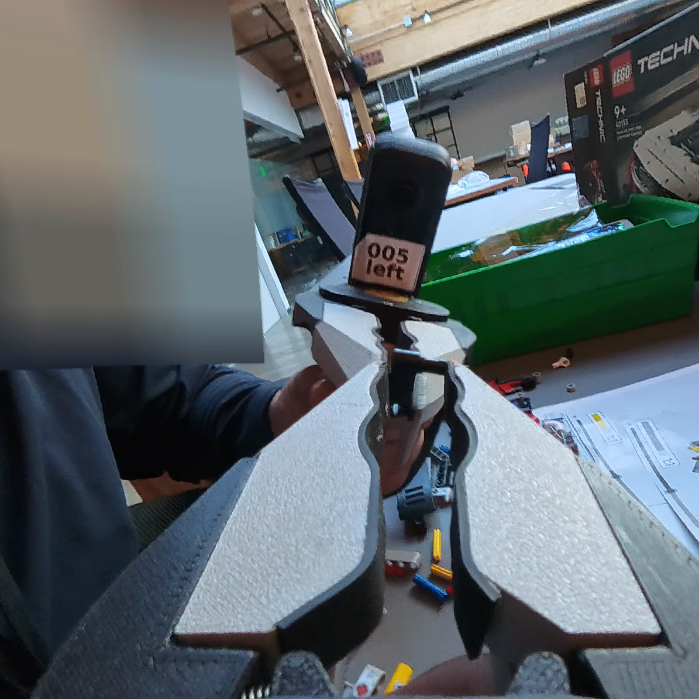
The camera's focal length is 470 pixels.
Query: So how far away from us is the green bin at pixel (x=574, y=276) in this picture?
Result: ~44.1 cm.
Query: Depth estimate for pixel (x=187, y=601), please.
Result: ~6.7 cm.
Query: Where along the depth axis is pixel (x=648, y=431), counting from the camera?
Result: ~28.7 cm.
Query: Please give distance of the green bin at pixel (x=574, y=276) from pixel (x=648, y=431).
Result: ~19.8 cm.
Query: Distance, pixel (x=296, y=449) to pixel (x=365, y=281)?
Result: ~20.8 cm.
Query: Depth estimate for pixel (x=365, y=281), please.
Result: ~29.7 cm.
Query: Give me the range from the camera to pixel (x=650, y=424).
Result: ~29.5 cm.
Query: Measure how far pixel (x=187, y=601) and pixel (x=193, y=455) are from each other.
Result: ~37.6 cm.
